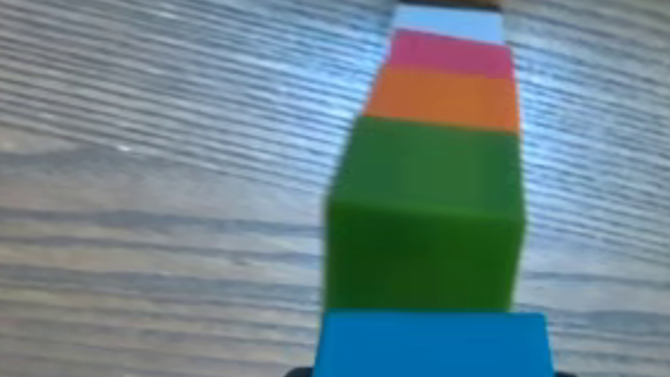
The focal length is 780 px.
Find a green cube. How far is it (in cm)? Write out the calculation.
Location: (425, 196)
Edges: (327, 213), (523, 213)
Size in the image = 523 - 327 = 196 px
Actual size ≈ 2.5 cm
Depth = focal length * actual size / size in the image = 780 * 2.5 / 196 = 9.9 cm
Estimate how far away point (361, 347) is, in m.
0.08
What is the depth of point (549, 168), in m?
0.21
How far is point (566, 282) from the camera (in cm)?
22.4
